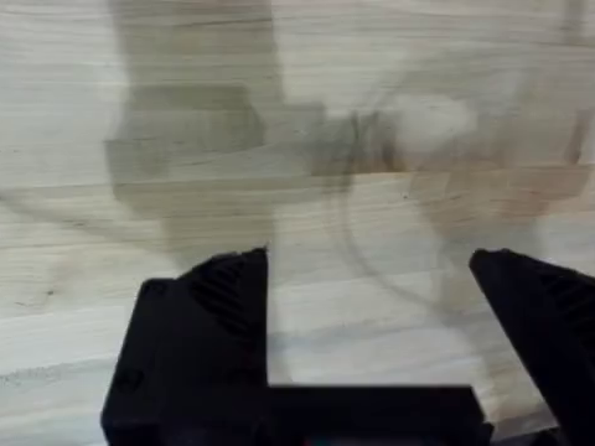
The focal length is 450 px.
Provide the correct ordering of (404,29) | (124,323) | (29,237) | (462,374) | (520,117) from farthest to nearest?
(462,374) → (520,117) → (124,323) → (404,29) → (29,237)

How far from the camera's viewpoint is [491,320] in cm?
45.6

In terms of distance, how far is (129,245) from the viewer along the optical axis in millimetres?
296

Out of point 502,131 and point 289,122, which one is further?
point 502,131

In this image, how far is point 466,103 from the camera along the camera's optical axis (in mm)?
333

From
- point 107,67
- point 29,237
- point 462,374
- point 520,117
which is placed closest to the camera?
point 107,67

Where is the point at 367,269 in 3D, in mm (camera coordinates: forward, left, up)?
(374, -57, -38)

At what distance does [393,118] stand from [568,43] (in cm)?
14.1

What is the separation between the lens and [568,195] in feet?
1.348

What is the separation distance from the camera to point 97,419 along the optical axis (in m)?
0.352

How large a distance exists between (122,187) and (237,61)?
0.105m

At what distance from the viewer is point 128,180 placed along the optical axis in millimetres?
276

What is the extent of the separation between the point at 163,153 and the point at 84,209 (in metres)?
0.061

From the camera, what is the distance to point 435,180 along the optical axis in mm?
355

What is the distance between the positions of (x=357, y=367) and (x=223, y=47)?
0.304 meters

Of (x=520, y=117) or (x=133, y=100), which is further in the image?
(x=520, y=117)

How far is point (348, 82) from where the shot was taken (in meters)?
0.296

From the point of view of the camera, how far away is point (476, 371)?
1.603 feet

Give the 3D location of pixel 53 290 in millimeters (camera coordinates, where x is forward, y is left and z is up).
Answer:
(292, 163, -45)

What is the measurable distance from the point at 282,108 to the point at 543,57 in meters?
0.197

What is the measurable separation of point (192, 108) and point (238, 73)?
0.035 metres

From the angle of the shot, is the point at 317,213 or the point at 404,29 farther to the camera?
the point at 317,213

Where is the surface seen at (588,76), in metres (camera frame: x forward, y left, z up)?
(0.358, -0.219, 0.111)
